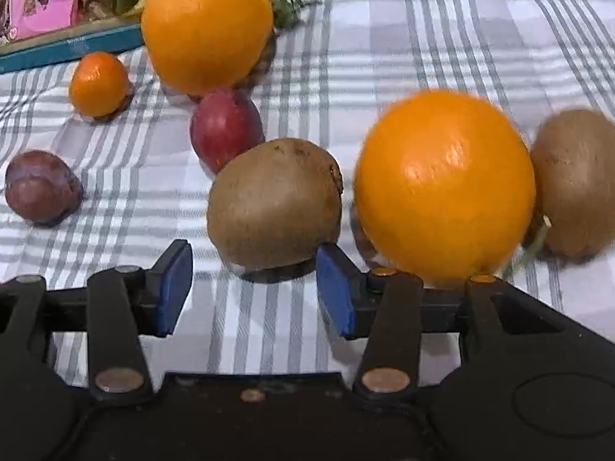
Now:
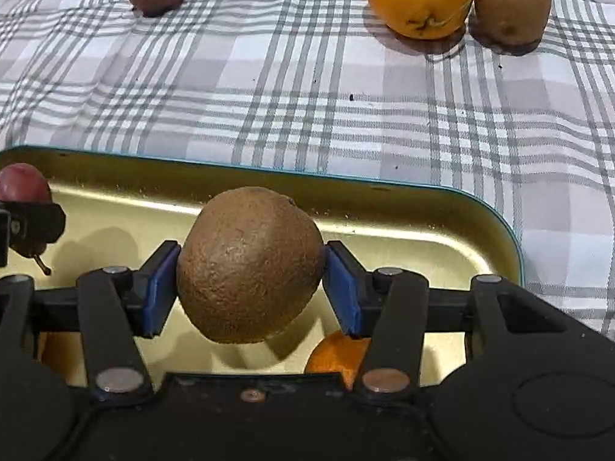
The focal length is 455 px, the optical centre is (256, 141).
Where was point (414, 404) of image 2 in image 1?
on the gripper
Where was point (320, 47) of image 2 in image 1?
[293, 303]
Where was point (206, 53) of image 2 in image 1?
hidden
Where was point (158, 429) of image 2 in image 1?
on the gripper
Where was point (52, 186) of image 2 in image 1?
out of view
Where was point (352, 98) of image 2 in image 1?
hidden
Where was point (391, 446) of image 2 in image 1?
on the gripper
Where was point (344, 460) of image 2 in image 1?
on the gripper
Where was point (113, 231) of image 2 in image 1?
out of view
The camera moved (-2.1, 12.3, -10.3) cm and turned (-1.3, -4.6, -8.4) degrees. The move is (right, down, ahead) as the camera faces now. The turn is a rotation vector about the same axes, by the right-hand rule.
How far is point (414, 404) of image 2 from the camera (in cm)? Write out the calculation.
Same point in image 1: it moves with the camera, so can't triangulate
Depth ≈ 5.2 cm
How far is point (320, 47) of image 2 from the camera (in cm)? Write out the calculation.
Same point in image 1: (293, 303)
Lens distortion: too large to triangulate
Depth ≈ 27.9 cm
